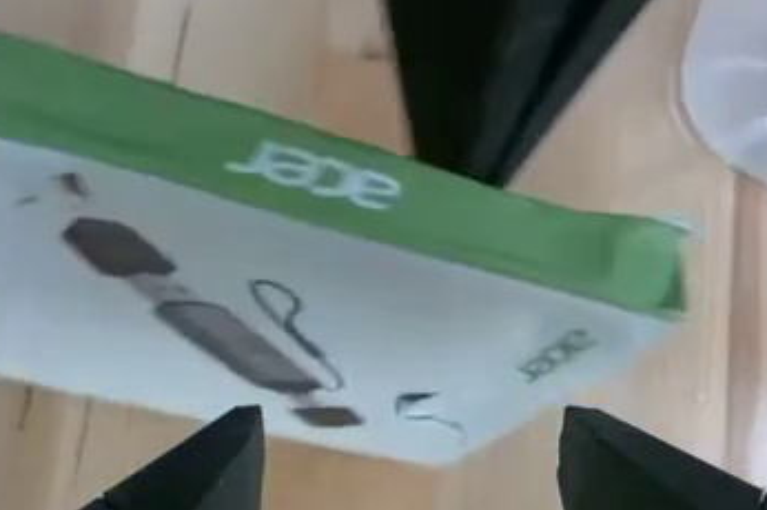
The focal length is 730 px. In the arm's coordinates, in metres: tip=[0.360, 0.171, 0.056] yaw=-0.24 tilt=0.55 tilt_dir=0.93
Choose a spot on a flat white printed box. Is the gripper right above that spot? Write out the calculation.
Flat white printed box: at (162, 278)
Where the gripper would land: (361, 442)
Gap right in the image ≈ -0.040 m
Gap up in the image ≈ 0.024 m
Image right, in the arm's axes = (cos(yaw), sin(yaw)) = (cos(-0.24), sin(-0.24)) = (0.971, -0.238)
Image up, in the arm's axes = (-sin(yaw), cos(yaw)) = (0.238, 0.971)
Move = gap right × image right + gap up × image up = -0.040 × (0.971, -0.238) + 0.024 × (0.238, 0.971) = (-0.033, 0.033) m
New position = tip + move = (0.360, 0.171) + (-0.033, 0.033) = (0.327, 0.204) m
Length of the move = √((-0.033)² + 0.033²) = 0.047 m
Lined up (within 0.02 m)? 0.047 ≥ 0.02, so no
